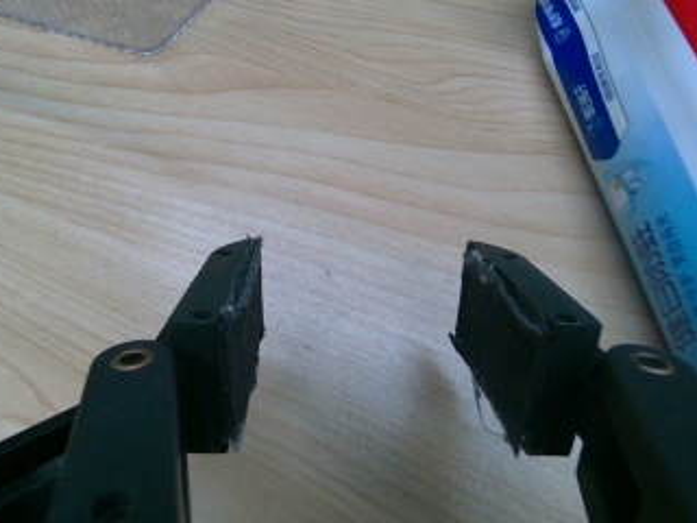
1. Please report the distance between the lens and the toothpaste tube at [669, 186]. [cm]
11.7 cm from the camera.
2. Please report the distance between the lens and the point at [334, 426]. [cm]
11.1 cm from the camera.
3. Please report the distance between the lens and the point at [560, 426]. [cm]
7.4 cm from the camera.
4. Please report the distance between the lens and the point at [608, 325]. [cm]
12.8 cm from the camera.
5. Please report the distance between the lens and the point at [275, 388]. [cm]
11.5 cm from the camera.
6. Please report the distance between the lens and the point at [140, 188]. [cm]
14.4 cm from the camera.
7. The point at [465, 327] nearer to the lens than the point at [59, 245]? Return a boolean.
True
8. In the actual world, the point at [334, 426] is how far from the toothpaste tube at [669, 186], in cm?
My estimate is 9.9 cm.
